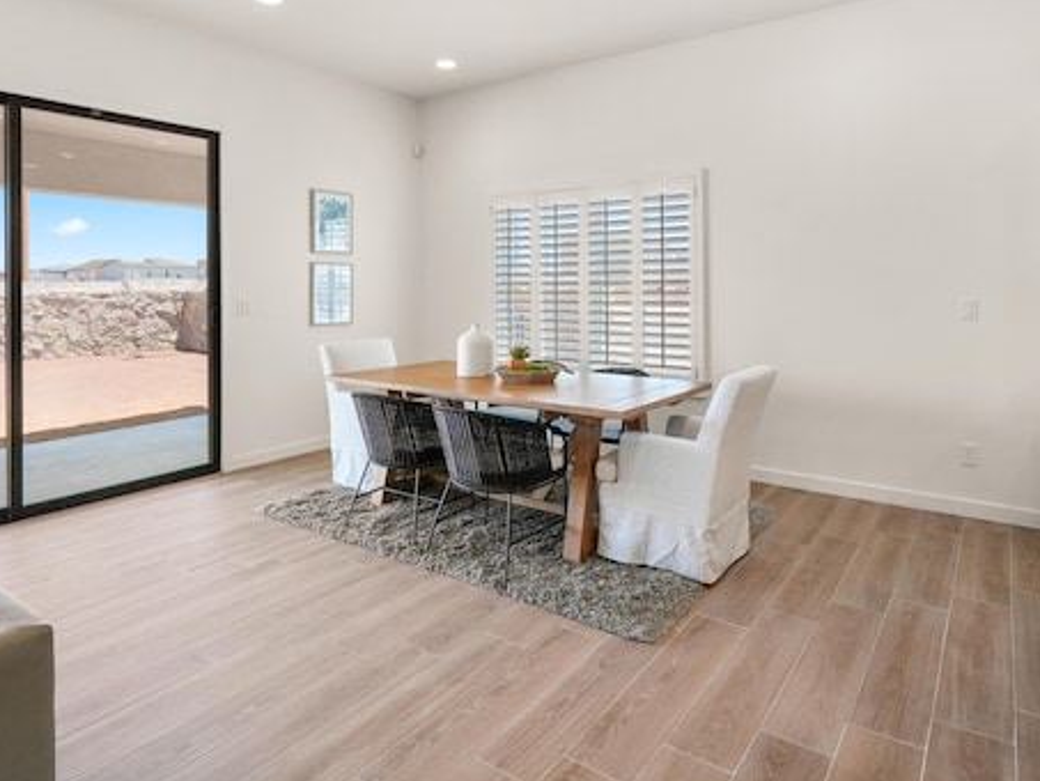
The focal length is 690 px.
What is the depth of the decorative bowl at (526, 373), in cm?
368.6
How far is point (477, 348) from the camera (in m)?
4.000
